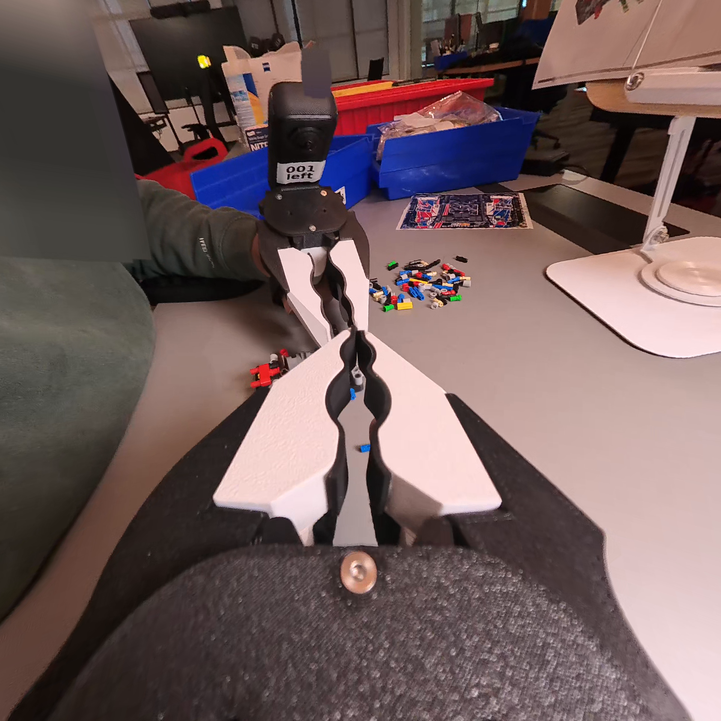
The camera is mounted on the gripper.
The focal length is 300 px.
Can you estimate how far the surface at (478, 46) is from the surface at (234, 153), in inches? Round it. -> 153
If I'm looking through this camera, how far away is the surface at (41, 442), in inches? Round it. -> 8
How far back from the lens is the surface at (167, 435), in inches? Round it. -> 10
